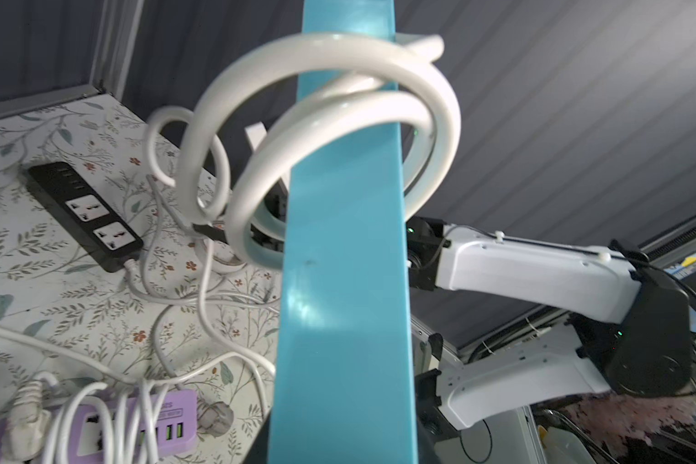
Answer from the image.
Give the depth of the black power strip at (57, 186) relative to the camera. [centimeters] 40.1 cm
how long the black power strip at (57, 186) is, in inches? 6.4 in
